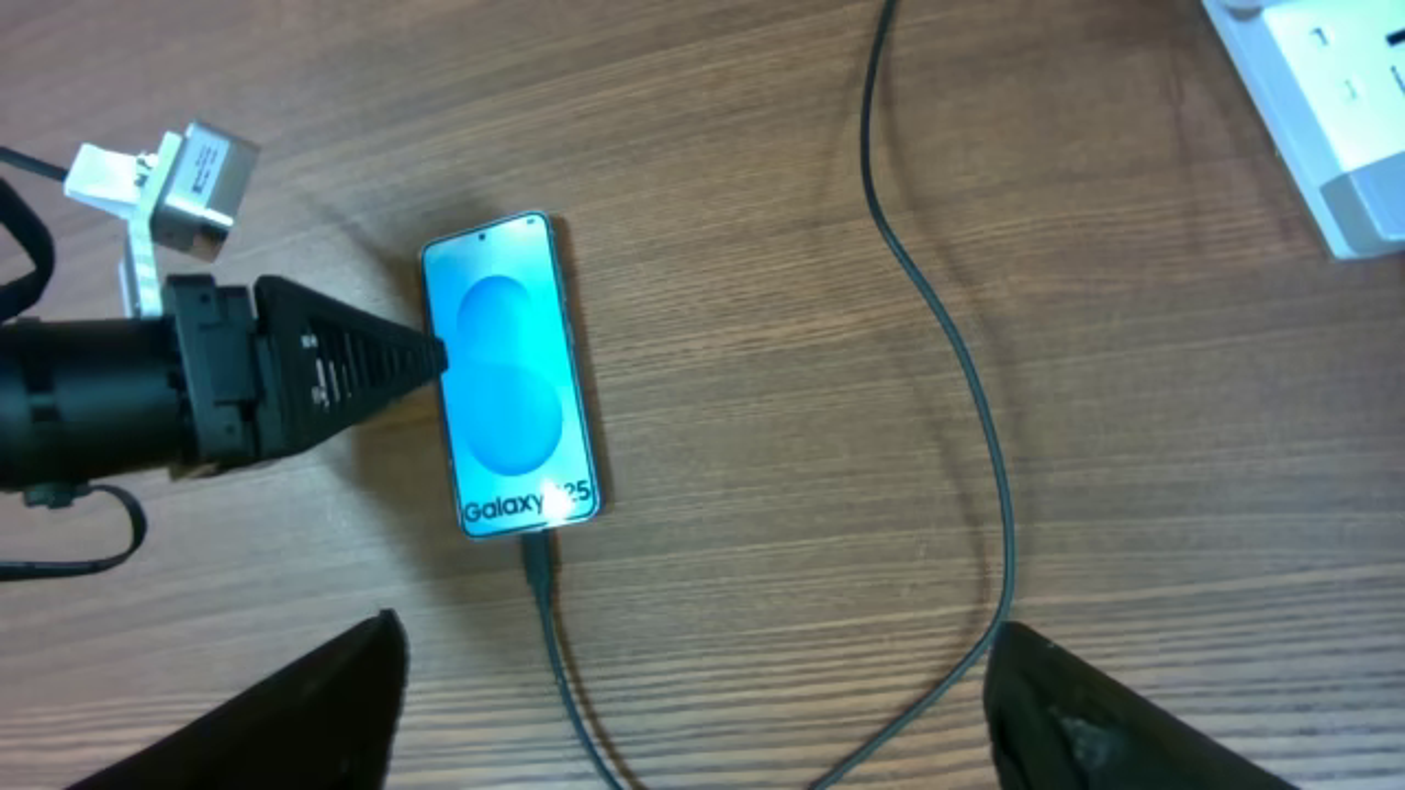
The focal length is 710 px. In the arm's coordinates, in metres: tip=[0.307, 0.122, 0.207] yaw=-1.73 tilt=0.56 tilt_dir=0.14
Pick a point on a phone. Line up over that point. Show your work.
Phone: pixel (495, 295)
Where the gripper would land: (788, 527)
Offset right in the image ≈ -0.137 m
Offset up in the image ≈ 0.106 m
Image right, in the arm's axes = (cos(yaw), sin(yaw)) = (cos(-1.73), sin(-1.73)) = (-0.159, -0.987)
Image up, in the arm's axes = (-sin(yaw), cos(yaw)) = (0.987, -0.159)
Move = offset right · image right + offset up · image up = -0.137 · (-0.159, -0.987) + 0.106 · (0.987, -0.159) = (0.126, 0.118) m
Goal = tip + move = (0.307, 0.122) + (0.126, 0.118) = (0.433, 0.240) m
Distance to move = √(0.126² + 0.118²) = 0.173 m
Lined up before moving (within 0.02 m)? 0.173 ≥ 0.02, so no
